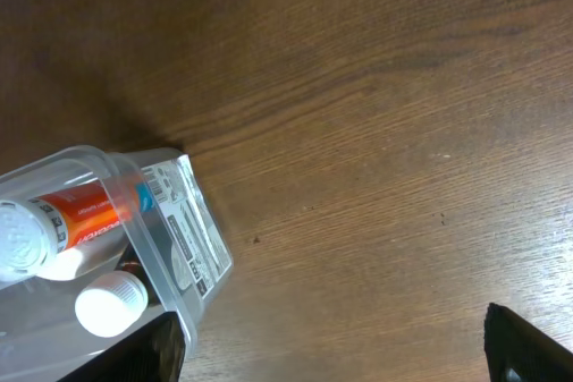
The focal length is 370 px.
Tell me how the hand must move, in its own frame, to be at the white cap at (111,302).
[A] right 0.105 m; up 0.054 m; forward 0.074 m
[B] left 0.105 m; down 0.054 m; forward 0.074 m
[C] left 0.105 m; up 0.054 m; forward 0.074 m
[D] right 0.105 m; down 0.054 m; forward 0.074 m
[B] left 0.105 m; down 0.054 m; forward 0.074 m
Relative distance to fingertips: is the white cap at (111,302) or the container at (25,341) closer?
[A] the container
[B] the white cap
[B] the white cap
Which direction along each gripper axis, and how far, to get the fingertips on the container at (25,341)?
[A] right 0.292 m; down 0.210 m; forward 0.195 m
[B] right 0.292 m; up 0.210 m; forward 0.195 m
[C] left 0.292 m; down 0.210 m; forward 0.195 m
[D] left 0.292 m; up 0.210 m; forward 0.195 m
[C] left 0.292 m; down 0.210 m; forward 0.195 m
